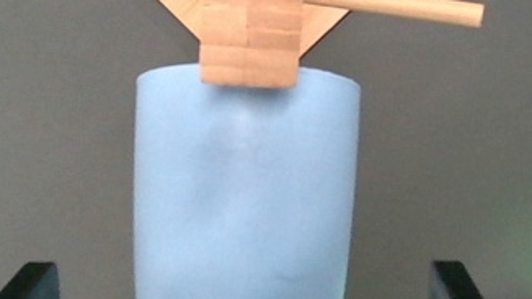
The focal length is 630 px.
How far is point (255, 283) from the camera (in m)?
0.17
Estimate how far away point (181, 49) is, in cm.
49.8
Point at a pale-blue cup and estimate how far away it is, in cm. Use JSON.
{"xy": [245, 172], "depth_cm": 17.4}
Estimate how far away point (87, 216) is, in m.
0.53
